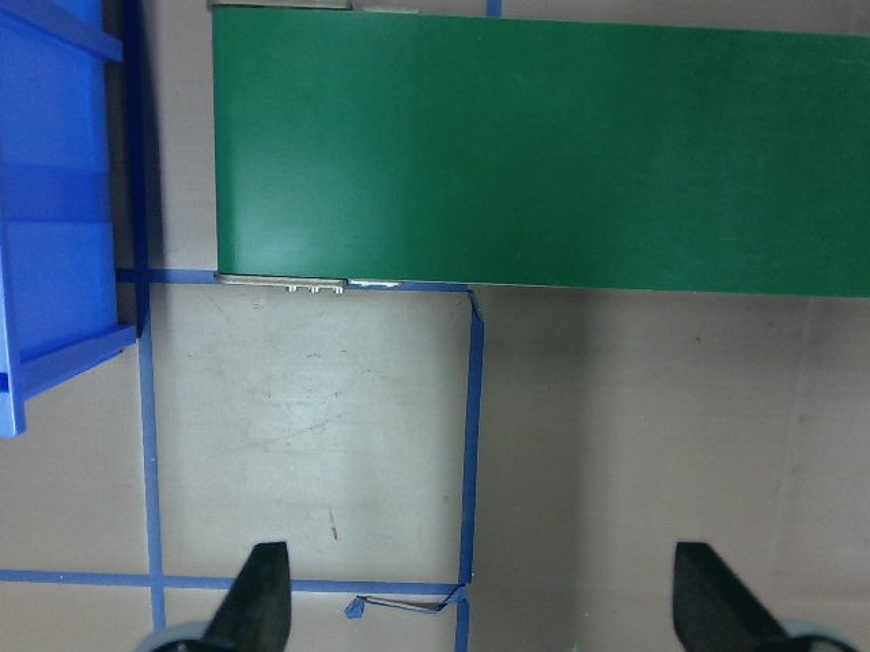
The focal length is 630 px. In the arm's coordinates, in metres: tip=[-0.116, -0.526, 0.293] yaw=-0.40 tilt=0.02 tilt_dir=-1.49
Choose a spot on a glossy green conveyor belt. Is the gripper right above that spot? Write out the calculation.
Glossy green conveyor belt: pixel (403, 148)
Where the gripper would land: (454, 351)
Error right in the picture ≈ -0.030 m
Error up in the picture ≈ 0.134 m
Picture right, in the arm's axes = (cos(yaw), sin(yaw)) = (cos(-0.40), sin(-0.40)) = (0.921, -0.389)
Picture up, in the arm's axes = (-sin(yaw), cos(yaw)) = (0.389, 0.921)
Move = error right * picture right + error up * picture up = -0.030 * (0.921, -0.389) + 0.134 * (0.389, 0.921) = (0.024, 0.135) m
Goal = tip + move = (-0.116, -0.526) + (0.024, 0.135) = (-0.092, -0.391) m
Length of the move = sqrt(0.024^2 + 0.135^2) = 0.137 m
Lined up (within 0.02 m)? 0.137 >= 0.02, so no
